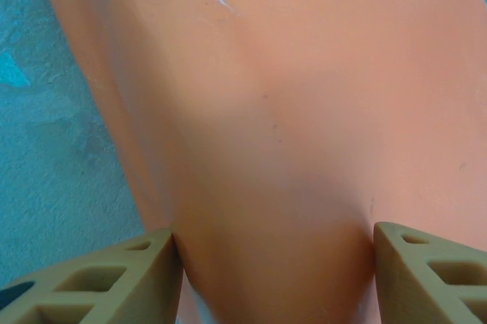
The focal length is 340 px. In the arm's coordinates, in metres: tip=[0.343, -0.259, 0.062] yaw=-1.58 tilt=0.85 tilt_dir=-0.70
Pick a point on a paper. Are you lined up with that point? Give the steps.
Paper: pixel (291, 87)
Spot straight below the gripper: (273, 240)
Error right in the image ≈ -0.002 m
Error up in the image ≈ 0.041 m
Image right, in the arm's axes = (cos(yaw), sin(yaw)) = (cos(-1.58), sin(-1.58)) = (-0.009, -1.000)
Image up, in the arm's axes = (-sin(yaw), cos(yaw)) = (1.000, -0.009)
Move = error right · image right + error up · image up = -0.002 · (-0.009, -1.000) + 0.041 · (1.000, -0.009) = (0.041, 0.002) m
New position = tip + move = (0.343, -0.259) + (0.041, 0.002) = (0.384, -0.257) m
Length of the move = √(0.041² + 0.002²) = 0.041 m
Lined up (within 0.02 m)? 0.041 ≥ 0.02, so no
